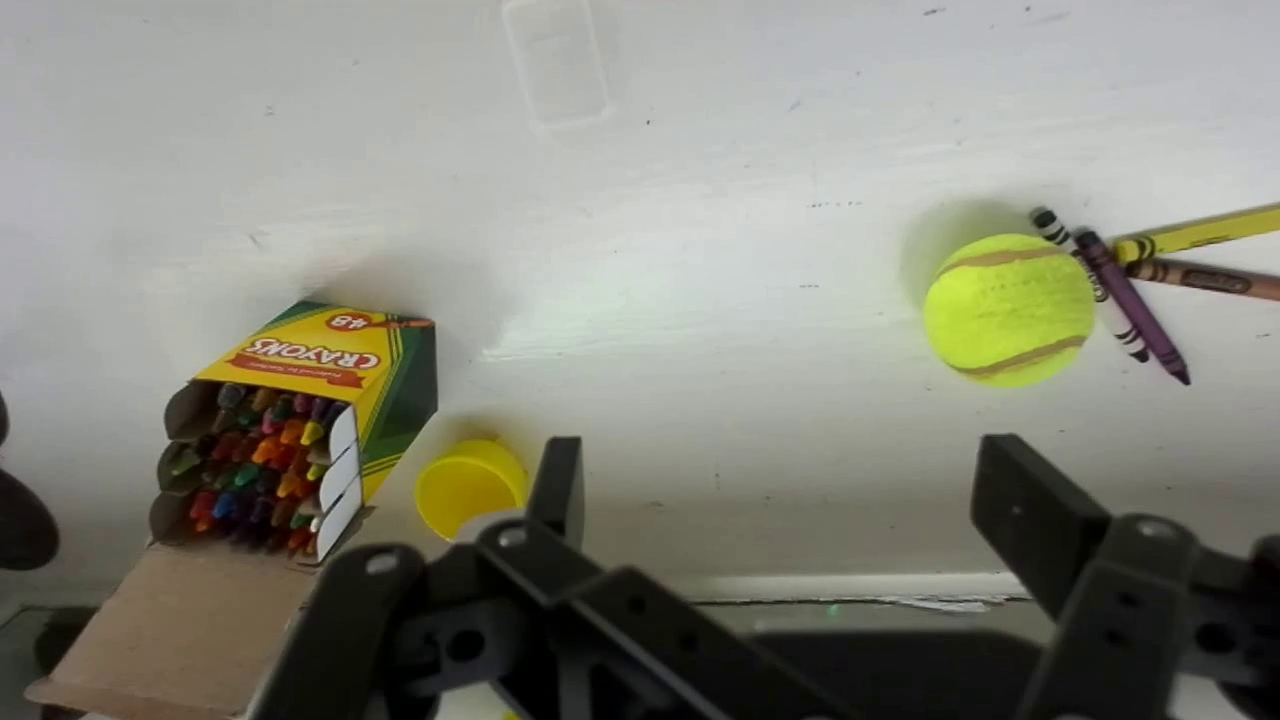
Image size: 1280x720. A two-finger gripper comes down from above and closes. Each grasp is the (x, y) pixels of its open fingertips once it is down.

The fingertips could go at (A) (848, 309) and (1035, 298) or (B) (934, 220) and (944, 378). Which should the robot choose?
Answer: B

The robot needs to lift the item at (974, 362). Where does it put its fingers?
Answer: [[907, 345], [1096, 238]]

